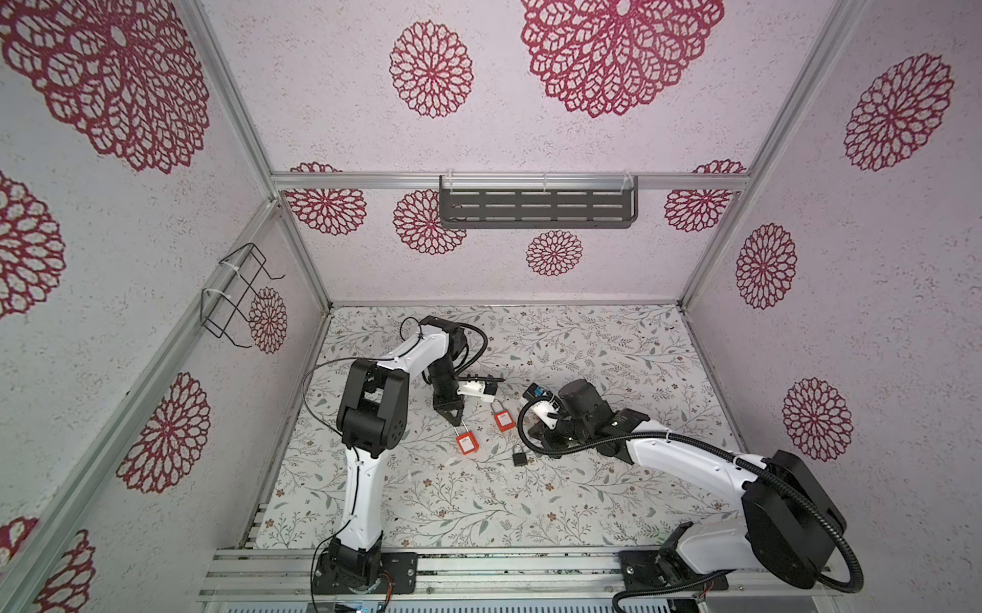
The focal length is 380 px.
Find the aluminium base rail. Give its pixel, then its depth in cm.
(587, 573), 77.0 cm
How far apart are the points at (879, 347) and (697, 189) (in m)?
0.534
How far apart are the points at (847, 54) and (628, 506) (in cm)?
98.7
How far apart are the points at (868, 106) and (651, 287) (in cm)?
64.1
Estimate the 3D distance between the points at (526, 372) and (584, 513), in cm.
38.9
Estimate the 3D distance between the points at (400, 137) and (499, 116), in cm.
23.1
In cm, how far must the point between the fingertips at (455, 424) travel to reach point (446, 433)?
5.1
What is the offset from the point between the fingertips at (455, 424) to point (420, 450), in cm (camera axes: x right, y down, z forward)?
-8.7, 6.5, 0.7
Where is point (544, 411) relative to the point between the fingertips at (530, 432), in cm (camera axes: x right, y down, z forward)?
1.9, -6.5, -9.3
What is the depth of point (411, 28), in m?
0.724
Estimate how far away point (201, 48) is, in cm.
71.7
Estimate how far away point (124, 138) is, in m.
0.579
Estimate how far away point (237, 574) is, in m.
0.768
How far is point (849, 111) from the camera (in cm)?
71.1
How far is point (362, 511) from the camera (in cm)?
62.5
